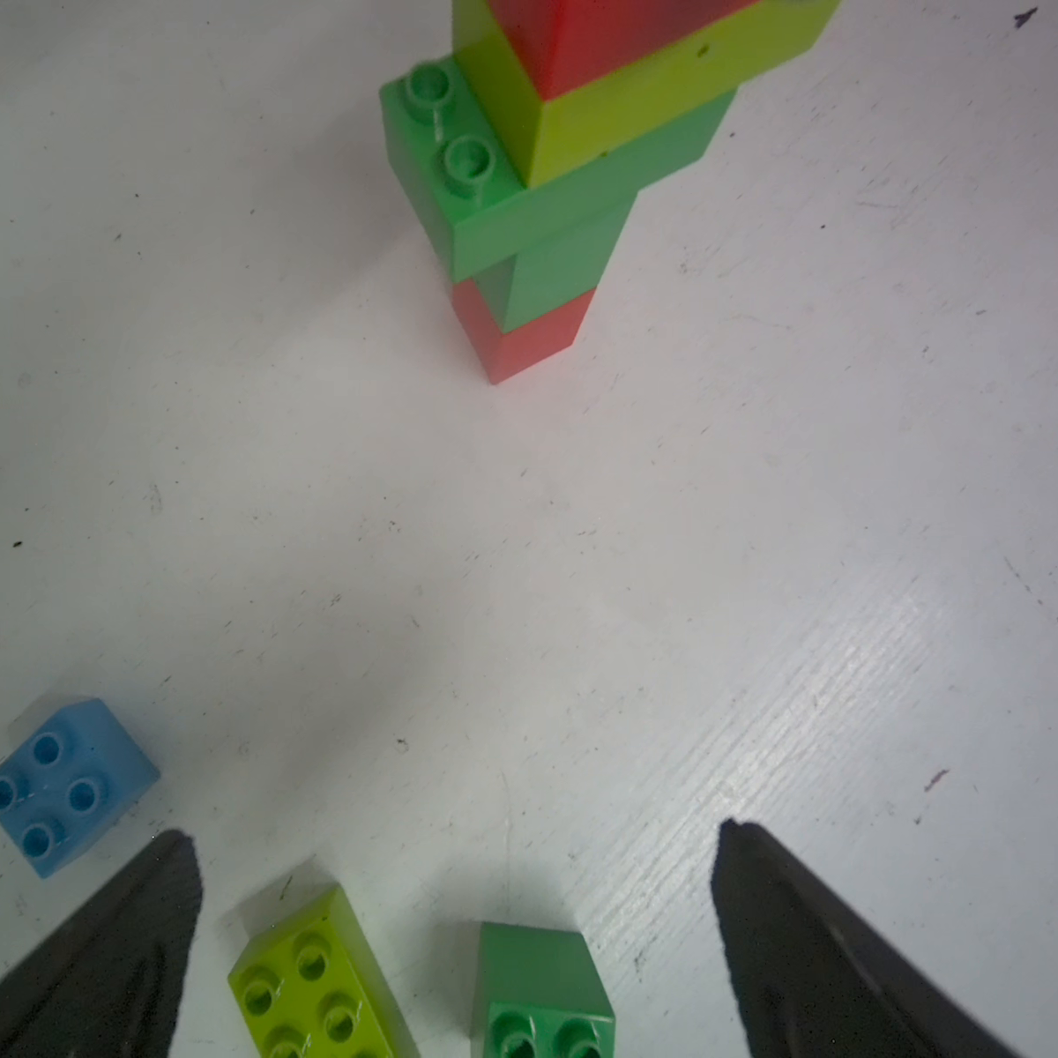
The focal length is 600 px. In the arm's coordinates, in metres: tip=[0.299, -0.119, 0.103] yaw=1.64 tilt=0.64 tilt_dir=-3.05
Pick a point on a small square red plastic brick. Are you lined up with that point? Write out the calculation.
Small square red plastic brick: pixel (513, 350)
Spot straight below the gripper: (471, 742)
Offset right in the picture ≈ 0.014 m
Offset up in the picture ≈ 0.113 m
Picture right, in the arm's axes = (cos(yaw), sin(yaw)) = (cos(1.64), sin(1.64)) = (-0.069, 0.998)
Picture up, in the arm's axes = (-sin(yaw), cos(yaw)) = (-0.998, -0.069)
Move = offset right × picture right + offset up × picture up = 0.014 × (-0.069, 0.998) + 0.113 × (-0.998, -0.069) = (-0.114, 0.006) m
Goal = tip + move = (0.299, -0.119) + (-0.114, 0.006) = (0.185, -0.113) m
Distance to move = √((-0.114)² + 0.006²) = 0.114 m
Lined up (within 0.02 m)? 0.114 ≥ 0.02, so no
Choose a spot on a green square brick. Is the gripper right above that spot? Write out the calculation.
Green square brick: pixel (542, 1004)
Spot straight below the gripper: (471, 742)
Offset right in the picture ≈ 0.017 m
Offset up in the picture ≈ -0.052 m
Picture right, in the arm's axes = (cos(yaw), sin(yaw)) = (cos(1.64), sin(1.64)) = (-0.069, 0.998)
Picture up, in the arm's axes = (-sin(yaw), cos(yaw)) = (-0.998, -0.069)
Move = offset right × picture right + offset up × picture up = 0.017 × (-0.069, 0.998) + (-0.052) × (-0.998, -0.069) = (0.051, 0.021) m
Goal = tip + move = (0.299, -0.119) + (0.051, 0.021) = (0.350, -0.098) m
Distance to move = √(0.051² + 0.021²) = 0.055 m
Lined up (within 0.02 m)? 0.055 ≥ 0.02, so no
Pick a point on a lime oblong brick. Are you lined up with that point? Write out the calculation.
Lime oblong brick: pixel (308, 982)
Spot straight below the gripper: (471, 742)
Offset right in the picture ≈ -0.044 m
Offset up in the picture ≈ -0.053 m
Picture right, in the arm's axes = (cos(yaw), sin(yaw)) = (cos(1.64), sin(1.64)) = (-0.069, 0.998)
Picture up, in the arm's axes = (-sin(yaw), cos(yaw)) = (-0.998, -0.069)
Move = offset right × picture right + offset up × picture up = -0.044 × (-0.069, 0.998) + (-0.053) × (-0.998, -0.069) = (0.056, -0.040) m
Goal = tip + move = (0.299, -0.119) + (0.056, -0.040) = (0.355, -0.159) m
Distance to move = √(0.056² + (-0.040)²) = 0.069 m
Lined up (within 0.02 m)? 0.069 ≥ 0.02, so no
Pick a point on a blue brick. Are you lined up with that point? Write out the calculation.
Blue brick: pixel (78, 773)
Spot straight below the gripper: (471, 742)
Offset right in the picture ≈ -0.111 m
Offset up in the picture ≈ -0.003 m
Picture right, in the arm's axes = (cos(yaw), sin(yaw)) = (cos(1.64), sin(1.64)) = (-0.069, 0.998)
Picture up, in the arm's axes = (-sin(yaw), cos(yaw)) = (-0.998, -0.069)
Move = offset right × picture right + offset up × picture up = -0.111 × (-0.069, 0.998) + (-0.003) × (-0.998, -0.069) = (0.011, -0.111) m
Goal = tip + move = (0.299, -0.119) + (0.011, -0.111) = (0.310, -0.230) m
Distance to move = √(0.011² + (-0.111)²) = 0.112 m
Lined up (within 0.02 m)? 0.112 ≥ 0.02, so no
